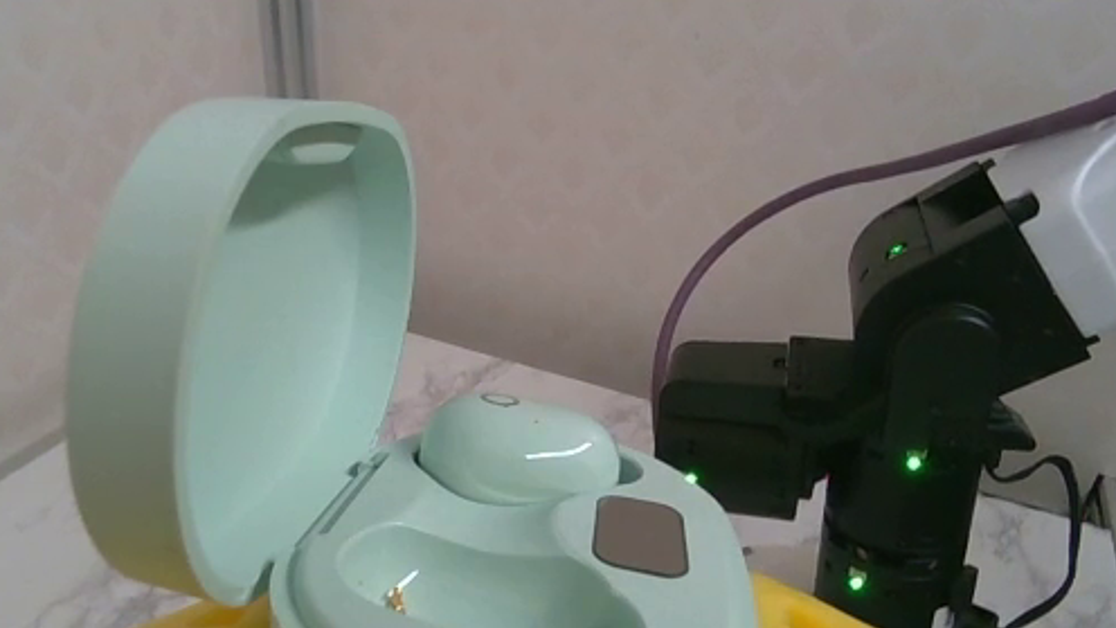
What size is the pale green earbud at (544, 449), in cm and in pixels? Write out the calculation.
Real span ~ 2.1 cm
Endpoints: (421, 449), (617, 449)
Span in pixels = 617 - 421 = 196 px
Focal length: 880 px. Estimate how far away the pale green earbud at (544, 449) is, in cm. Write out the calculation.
Depth = focal length * real span / span in pixels = 880 * 2.1 / 196 = 9.4 cm
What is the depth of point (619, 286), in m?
0.772
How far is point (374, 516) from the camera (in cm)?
7.9
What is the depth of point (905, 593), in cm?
34.5
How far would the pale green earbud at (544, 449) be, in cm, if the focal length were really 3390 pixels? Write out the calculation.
Depth = focal length * real span / span in pixels = 3390 * 2.1 / 196 = 36.3 cm
